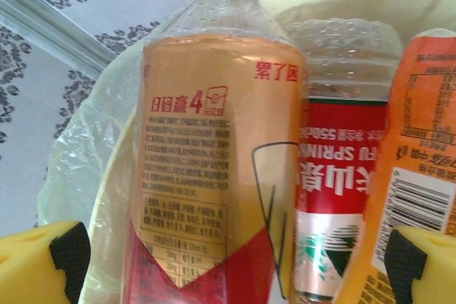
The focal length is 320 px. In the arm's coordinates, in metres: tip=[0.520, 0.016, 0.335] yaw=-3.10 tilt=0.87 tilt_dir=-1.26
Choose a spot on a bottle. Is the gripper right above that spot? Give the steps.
Bottle: at (210, 244)
Where the gripper would land: (238, 239)
Error right in the image: about -0.009 m
Error up in the image: about -0.002 m
Image right, in the arm's axes = (cos(yaw), sin(yaw)) = (cos(-3.10), sin(-3.10)) = (-0.999, -0.042)
Image up, in the arm's axes = (-sin(yaw), cos(yaw)) = (0.042, -0.999)
Move = error right * image right + error up * image up = -0.009 * (-0.999, -0.042) + (-0.002) * (0.042, -0.999) = (0.009, 0.002) m
Target = tip + move = (0.520, 0.016) + (0.009, 0.002) = (0.529, 0.018) m
Distance to move = sqrt(0.009^2 + 0.002^2) = 0.009 m
Lined up (within 0.02 m)? 0.009 < 0.02, so yes
